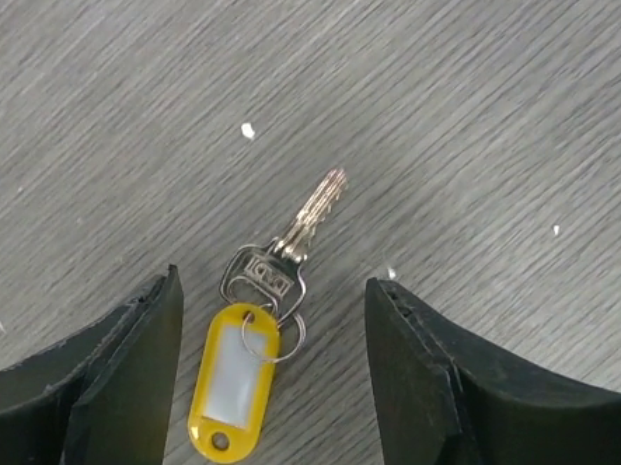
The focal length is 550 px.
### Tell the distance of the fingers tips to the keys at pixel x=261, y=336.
1.7 cm

